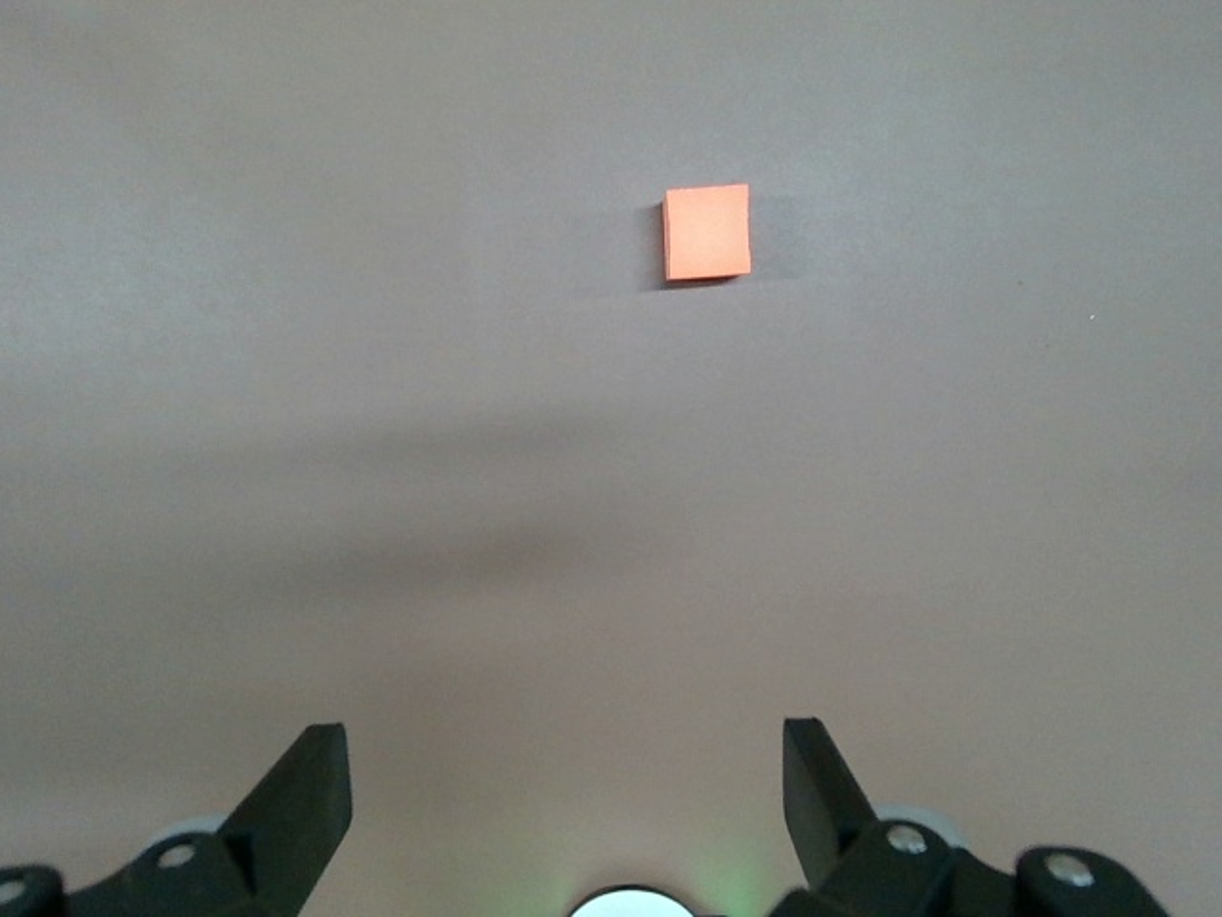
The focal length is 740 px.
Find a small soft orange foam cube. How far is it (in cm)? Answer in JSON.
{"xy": [707, 220], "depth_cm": 54.3}
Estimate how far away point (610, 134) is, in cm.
57.2
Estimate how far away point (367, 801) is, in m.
0.692
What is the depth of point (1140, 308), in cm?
58.8
